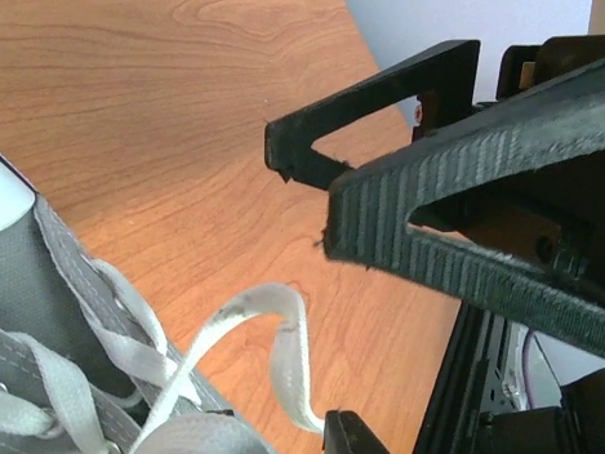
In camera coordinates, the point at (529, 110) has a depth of 3.6 in.
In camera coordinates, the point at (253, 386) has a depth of 9.4 in.
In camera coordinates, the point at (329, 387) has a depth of 11.3 in.
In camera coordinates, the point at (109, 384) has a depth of 5.0 in.
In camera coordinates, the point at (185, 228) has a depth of 9.6 in.
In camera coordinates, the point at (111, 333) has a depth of 4.9 in.
